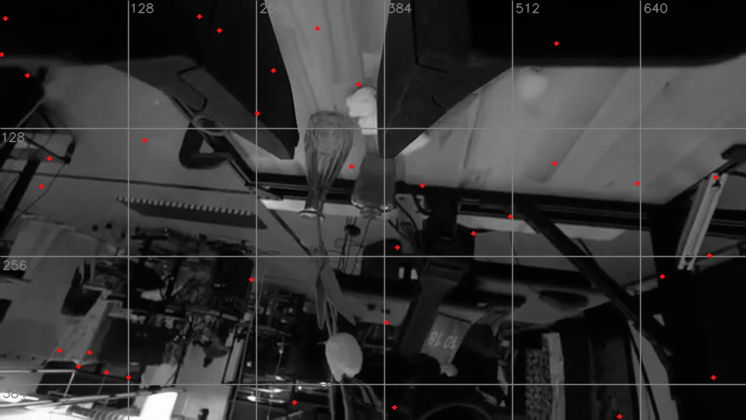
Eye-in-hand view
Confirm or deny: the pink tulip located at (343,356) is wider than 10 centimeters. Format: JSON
{"estimate": false}
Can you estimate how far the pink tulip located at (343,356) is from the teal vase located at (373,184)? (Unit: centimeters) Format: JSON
{"estimate_cm": 25.9}
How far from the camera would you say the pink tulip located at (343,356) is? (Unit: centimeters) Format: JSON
{"estimate_cm": 40.0}
